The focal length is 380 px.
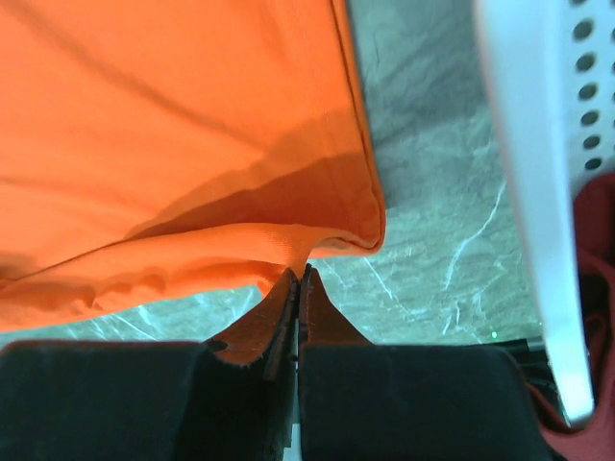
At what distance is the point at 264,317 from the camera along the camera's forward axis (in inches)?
3.64

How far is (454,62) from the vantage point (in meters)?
0.139

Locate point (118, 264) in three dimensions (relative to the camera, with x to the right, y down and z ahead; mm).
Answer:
(-122, 22, 234)

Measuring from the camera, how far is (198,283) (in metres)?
0.229

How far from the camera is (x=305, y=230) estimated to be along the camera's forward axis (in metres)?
0.177

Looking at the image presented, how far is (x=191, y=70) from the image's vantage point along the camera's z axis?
14.7 centimetres

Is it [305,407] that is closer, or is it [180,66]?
[305,407]

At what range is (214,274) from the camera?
22.4 centimetres

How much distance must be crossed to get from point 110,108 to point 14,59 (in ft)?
0.122

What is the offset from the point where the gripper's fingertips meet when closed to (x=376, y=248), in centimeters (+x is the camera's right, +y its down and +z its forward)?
(3.7, -0.8, 5.0)

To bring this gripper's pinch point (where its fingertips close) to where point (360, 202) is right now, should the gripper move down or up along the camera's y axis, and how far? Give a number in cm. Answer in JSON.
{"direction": "up", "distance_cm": 3.1}

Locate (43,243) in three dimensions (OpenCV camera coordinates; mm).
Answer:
(-169, 9, 232)

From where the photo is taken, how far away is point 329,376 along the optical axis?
3.2cm

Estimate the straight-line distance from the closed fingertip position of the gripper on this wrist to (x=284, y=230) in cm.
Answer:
3.7

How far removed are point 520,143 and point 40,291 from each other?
1.016 ft

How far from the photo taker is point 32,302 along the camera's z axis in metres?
0.267

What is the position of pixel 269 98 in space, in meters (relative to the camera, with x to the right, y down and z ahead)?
(-0.019, -0.053, 0.153)

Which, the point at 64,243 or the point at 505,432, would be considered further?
the point at 64,243

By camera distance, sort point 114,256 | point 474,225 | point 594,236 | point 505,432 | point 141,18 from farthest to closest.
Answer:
point 114,256 → point 474,225 → point 594,236 → point 141,18 → point 505,432

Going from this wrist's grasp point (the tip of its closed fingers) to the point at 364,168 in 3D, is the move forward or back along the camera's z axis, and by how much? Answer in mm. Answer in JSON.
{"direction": "forward", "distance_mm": 22}

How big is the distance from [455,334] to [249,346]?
23.8 centimetres

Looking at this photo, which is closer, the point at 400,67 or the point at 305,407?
the point at 305,407

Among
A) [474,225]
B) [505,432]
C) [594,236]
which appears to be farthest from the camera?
[474,225]

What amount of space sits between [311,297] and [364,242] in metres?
0.089

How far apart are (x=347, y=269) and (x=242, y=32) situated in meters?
0.142

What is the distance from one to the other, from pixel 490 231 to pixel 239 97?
0.142m

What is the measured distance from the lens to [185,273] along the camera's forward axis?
22.9 centimetres
